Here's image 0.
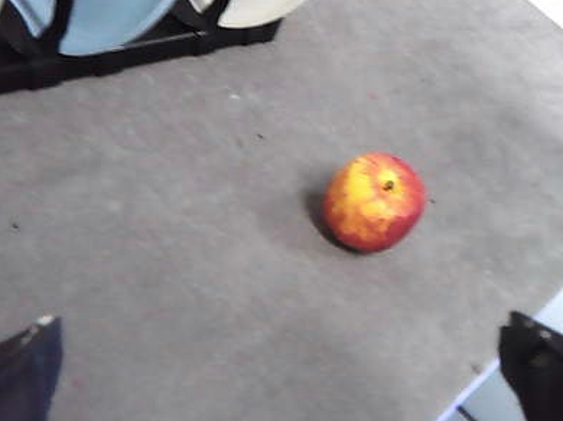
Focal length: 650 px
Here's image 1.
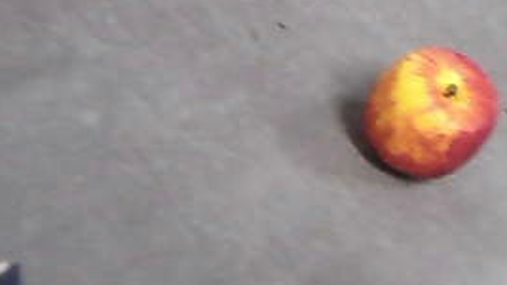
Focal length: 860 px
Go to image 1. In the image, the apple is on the right.
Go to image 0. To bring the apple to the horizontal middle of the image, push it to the left.
